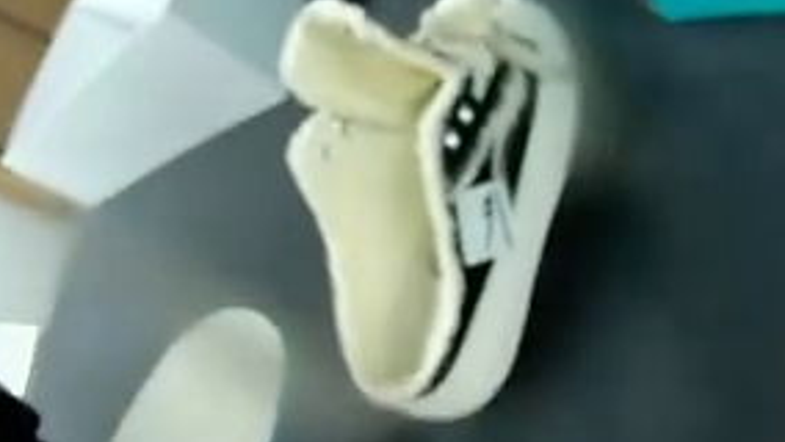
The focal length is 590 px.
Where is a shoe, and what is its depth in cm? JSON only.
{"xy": [429, 158], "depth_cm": 23.3}
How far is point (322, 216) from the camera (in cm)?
29.1
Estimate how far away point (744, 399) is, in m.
0.212
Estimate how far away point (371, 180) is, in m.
0.304
